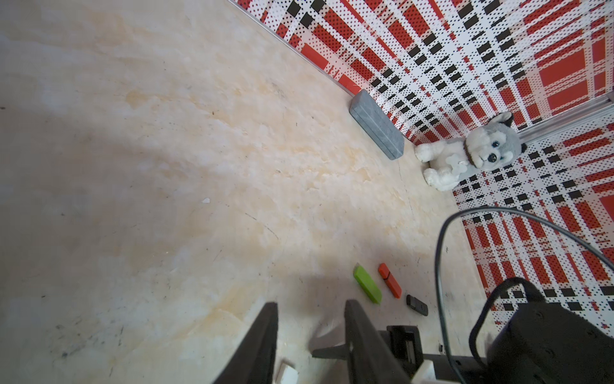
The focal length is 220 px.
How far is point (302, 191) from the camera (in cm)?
30.7
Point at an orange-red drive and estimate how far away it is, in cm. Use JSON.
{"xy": [384, 272], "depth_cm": 35.1}
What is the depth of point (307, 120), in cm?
37.0
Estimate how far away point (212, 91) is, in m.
0.268
